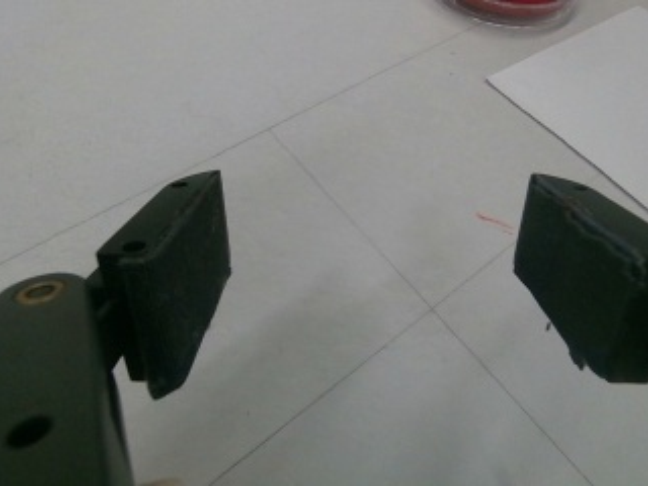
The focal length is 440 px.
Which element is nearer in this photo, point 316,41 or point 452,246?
point 452,246

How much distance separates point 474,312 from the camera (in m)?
0.131

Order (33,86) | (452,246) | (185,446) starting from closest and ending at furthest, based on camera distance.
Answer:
(185,446) → (452,246) → (33,86)

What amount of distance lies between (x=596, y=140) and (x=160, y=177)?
6.52 inches

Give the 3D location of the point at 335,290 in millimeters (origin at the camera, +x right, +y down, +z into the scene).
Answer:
(4, 14, 134)

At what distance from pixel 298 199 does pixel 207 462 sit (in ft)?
0.273

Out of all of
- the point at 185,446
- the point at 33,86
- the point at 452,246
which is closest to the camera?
the point at 185,446

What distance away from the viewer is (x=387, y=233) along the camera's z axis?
0.475 ft

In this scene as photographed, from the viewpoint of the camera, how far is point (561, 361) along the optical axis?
0.124m

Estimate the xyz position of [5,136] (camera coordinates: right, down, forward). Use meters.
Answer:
(-0.114, -0.038, 0.160)

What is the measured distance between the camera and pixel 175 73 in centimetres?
18.0

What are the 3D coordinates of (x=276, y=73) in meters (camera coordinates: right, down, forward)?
(-0.020, -0.070, 0.183)

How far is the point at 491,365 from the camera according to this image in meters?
0.123

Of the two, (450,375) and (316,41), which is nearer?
(450,375)

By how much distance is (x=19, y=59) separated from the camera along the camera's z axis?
0.594 feet

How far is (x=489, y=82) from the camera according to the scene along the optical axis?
18.4cm

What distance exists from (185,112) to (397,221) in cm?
9.2

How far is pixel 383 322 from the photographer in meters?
0.129

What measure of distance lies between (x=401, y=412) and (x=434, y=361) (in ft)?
0.056

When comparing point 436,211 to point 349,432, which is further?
point 436,211

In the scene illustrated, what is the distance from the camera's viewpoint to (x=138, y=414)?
0.115 metres

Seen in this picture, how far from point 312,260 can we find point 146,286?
71 mm

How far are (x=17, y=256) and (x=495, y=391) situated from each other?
0.147 metres
